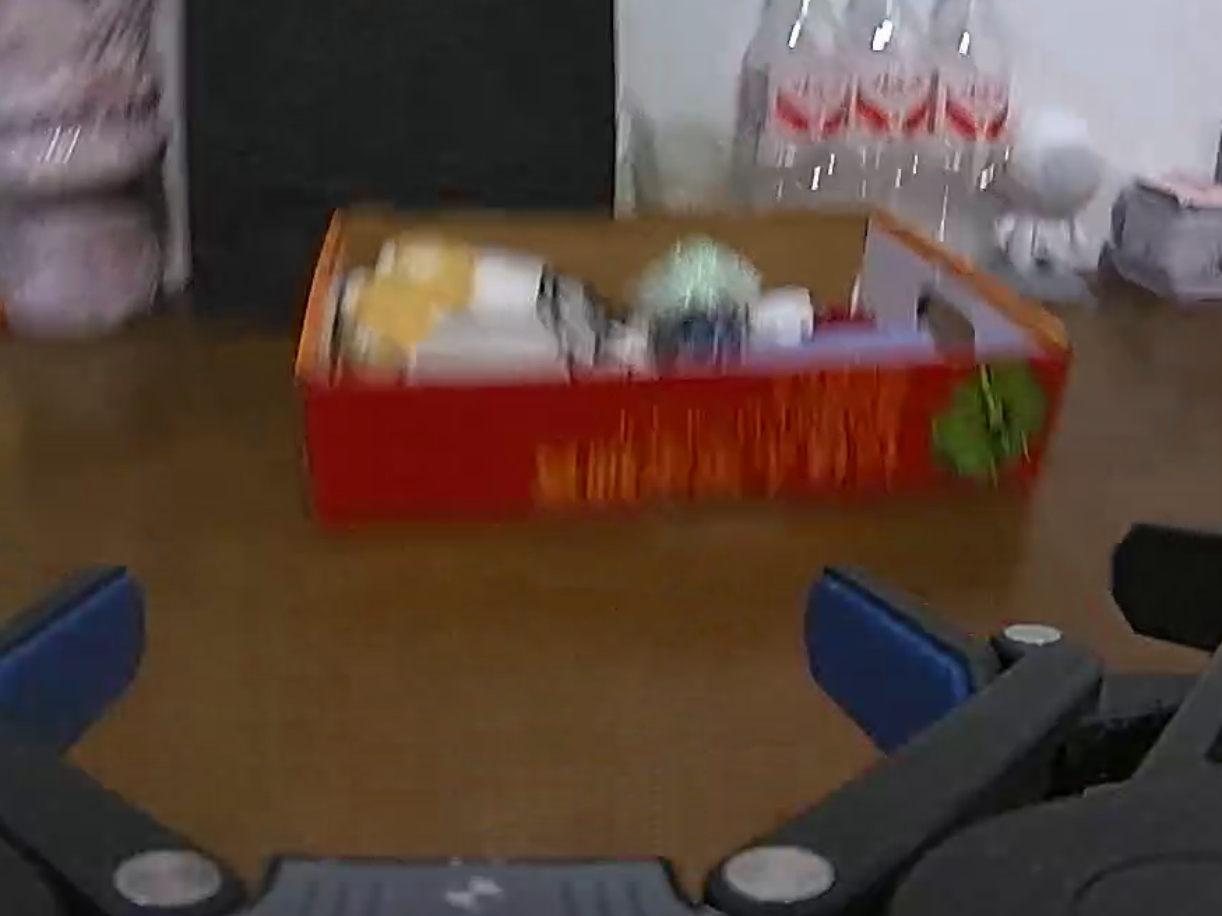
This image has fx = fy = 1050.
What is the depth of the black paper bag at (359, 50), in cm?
60.4
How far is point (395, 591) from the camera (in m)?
0.38
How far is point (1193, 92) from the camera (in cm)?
70.5
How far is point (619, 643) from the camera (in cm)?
34.3
